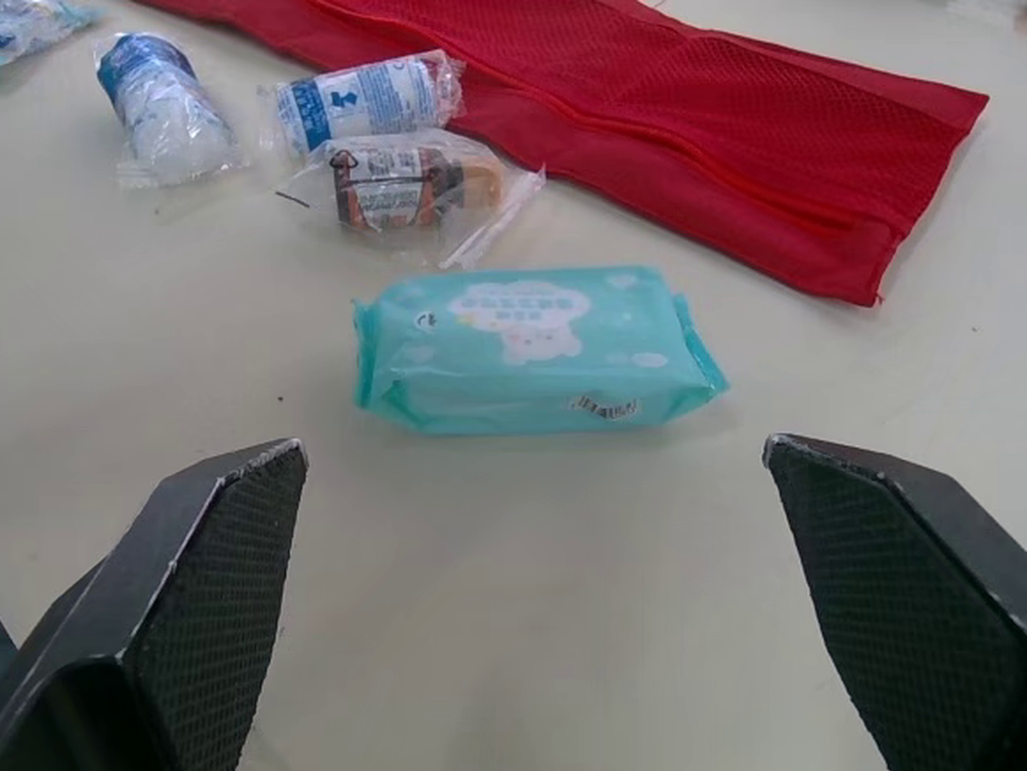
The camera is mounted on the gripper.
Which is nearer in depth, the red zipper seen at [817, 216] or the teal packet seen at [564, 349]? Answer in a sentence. Looking at the red zipper seen at [817, 216] and the teal packet seen at [564, 349], the camera sits closer to the teal packet.
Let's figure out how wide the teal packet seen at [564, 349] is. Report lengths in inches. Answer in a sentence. The breadth of the teal packet seen at [564, 349] is about 2.0 inches.
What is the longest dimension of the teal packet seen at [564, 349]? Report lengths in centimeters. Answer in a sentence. End to end, the teal packet seen at [564, 349] spans about 10.0 centimeters.
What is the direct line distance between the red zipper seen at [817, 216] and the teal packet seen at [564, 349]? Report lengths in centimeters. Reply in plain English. Straight-line distance, the red zipper seen at [817, 216] to the teal packet seen at [564, 349]: 14.7 centimeters.
